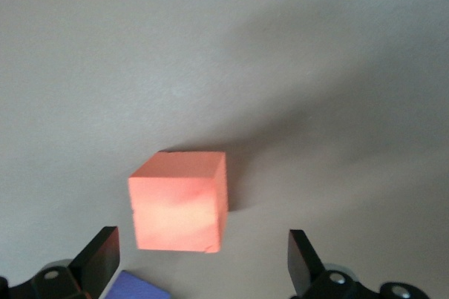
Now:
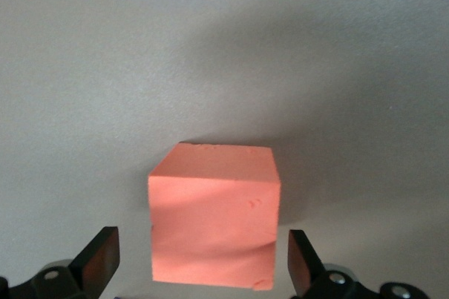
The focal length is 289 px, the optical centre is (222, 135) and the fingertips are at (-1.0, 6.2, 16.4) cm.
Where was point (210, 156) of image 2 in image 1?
[178, 161]
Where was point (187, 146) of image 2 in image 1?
[163, 154]
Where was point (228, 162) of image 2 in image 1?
[190, 165]
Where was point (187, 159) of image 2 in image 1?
[161, 164]
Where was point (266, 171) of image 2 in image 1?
[212, 169]
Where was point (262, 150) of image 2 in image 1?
[217, 154]
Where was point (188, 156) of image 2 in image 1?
[162, 161]
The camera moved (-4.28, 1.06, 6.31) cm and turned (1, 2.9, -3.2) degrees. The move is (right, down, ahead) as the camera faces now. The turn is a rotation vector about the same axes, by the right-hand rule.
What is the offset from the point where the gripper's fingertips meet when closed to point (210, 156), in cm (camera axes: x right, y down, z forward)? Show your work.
In image 1: (178, 161)
Lens distortion: small
With the camera's turn undone = (178, 161) rotated by (-1, -2.9, 3.2) degrees = (161, 163)
Disparity in x = 161 - 210 = -49 px
Pixels from centre = 161 - 222 = -61 px
Depth = (focal length · move right - pixels from centre · move ahead) / disparity = (289 · (-4.28) - (-61) · 6.31) / (-49) = (-1236.92 - (-384.91)) / (-49) = -852.01 / (-49) = 17.4 cm
Right of the camera = (x - centre x) · depth / focal length = (210 - 222) · 17.4 / 289 = -0.7 cm
Down from the camera = (y - centre y) · depth / focal length = (156 - 135) · 17.4 / 289 = 1.3 cm
From the fingertips = (right, down, depth) - fingertips = (-0.7, 1.3, 17.4) - (-1.0, 6.2, 16.4) = (0.3, -4.9, 1.0) cm
Between the fingers? no
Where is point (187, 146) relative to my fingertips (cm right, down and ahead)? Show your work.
In image 1: (163, 154)
Lens distortion: small
With the camera's turn undone = (163, 154) rotated by (-1, -2.9, 3.2) degrees = (146, 156)
Disparity in x = 146 - 187 = -41 px
Pixels from centre = 146 - 222 = -76 px
Depth = (focal length · move right - pixels from centre · move ahead) / disparity = (289 · (-4.28) - (-76) · 6.31) / (-41) = (-1236.92 - (-479.56)) / (-41) = -757.36 / (-41) = 18.5 cm
Right of the camera = (x - centre x) · depth / focal length = (187 - 222) · 18.5 / 289 = -2.2 cm
Down from the camera = (y - centre y) · depth / focal length = (146 - 135) · 18.5 / 289 = 0.7 cm
From the fingertips = (right, down, depth) - fingertips = (-2.2, 0.7, 18.5) - (-1.0, 6.2, 16.4) = (-1.2, -5.5, 2.1) cm
Between the fingers? no
